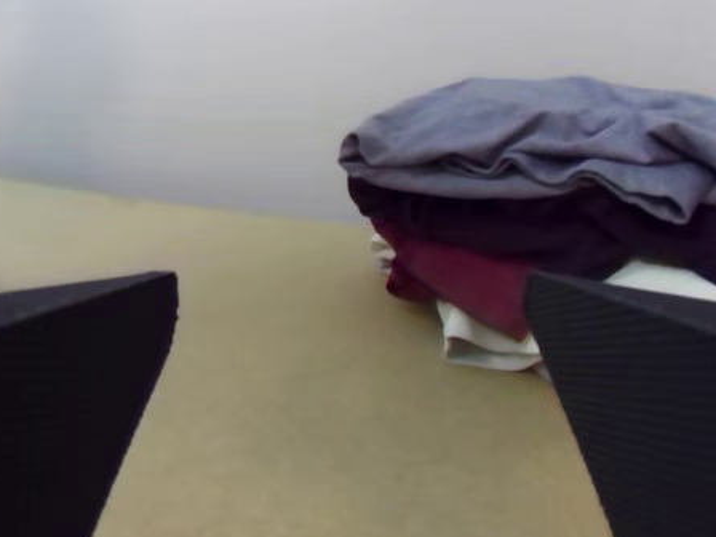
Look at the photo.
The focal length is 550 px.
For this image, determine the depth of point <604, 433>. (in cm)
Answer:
approx. 8.2 centimeters
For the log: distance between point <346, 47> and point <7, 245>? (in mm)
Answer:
approx. 416 millimeters
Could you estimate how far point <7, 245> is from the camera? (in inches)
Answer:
approx. 17.9 inches
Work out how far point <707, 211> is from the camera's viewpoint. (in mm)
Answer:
approx. 243 millimeters
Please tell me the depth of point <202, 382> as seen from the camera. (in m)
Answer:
approx. 0.318 meters
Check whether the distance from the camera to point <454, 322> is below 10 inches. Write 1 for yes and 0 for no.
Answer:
0
